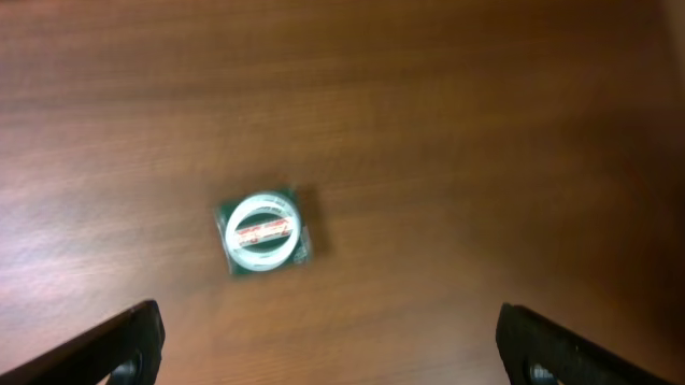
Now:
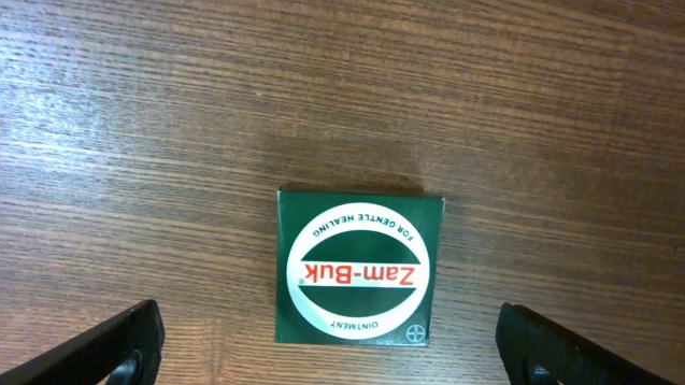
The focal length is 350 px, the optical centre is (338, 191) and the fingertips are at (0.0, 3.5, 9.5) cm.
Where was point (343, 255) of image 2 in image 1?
[253, 222]
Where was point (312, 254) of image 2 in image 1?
[238, 227]
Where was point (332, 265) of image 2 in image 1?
[249, 228]
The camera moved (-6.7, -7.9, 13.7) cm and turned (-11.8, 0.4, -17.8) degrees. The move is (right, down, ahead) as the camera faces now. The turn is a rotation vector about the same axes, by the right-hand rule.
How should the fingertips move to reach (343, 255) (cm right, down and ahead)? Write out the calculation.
Match in image 1: (253, 222)
Lens distortion: small
Without the rotation = (253, 222) rotated by (11.8, -0.4, 17.8) degrees = (255, 122)
Parallax in y = 122 - 255 = -133 px
Pixels from centre = 122 - 191 = -69 px
Depth = (focal length × move down - pixels from centre × move ahead) / parallax = (350 × (-7.9) - (-69) × 13.7) / (-133) = (-2765 - (-945.3)) / (-133) = -1819.7 / (-133) = 13.7 cm
Right of the camera = (x - centre x) × depth / focal length = (343 - 338) × 13.7 / 350 = 0.2 cm
Down from the camera = (y - centre y) × depth / focal length = (255 - 191) × 13.7 / 350 = 2.5 cm
Offset = (right, down, depth) - fingertips = (0.2, 2.5, 13.7) - (0.0, 3.5, 9.5) = (0.2, -1.0, 4.2) cm
Between the fingers? no
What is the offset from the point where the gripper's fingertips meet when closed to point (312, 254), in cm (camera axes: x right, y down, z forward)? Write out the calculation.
Match in image 1: (238, 227)
Lens distortion: small
Without the rotation = (238, 227) rotated by (11.8, -0.4, 17.8) degrees = (239, 123)
Parallax in y = 123 - 254 = -131 px
Pixels from centre = 123 - 191 = -68 px
Depth = (focal length × move down - pixels from centre × move ahead) / parallax = (350 × (-7.9) - (-68) × 13.7) / (-131) = (-2765 - (-931.6)) / (-131) = -1833.4 / (-131) = 14.0 cm
Right of the camera = (x - centre x) × depth / focal length = (312 - 338) × 14.0 / 350 = -1.0 cm
Down from the camera = (y - centre y) × depth / focal length = (254 - 191) × 14.0 / 350 = 2.5 cm
Offset = (right, down, depth) - fingertips = (-1.0, 2.5, 14.0) - (0.0, 3.5, 9.5) = (-1.0, -1.0, 4.5) cm
Between the fingers? no
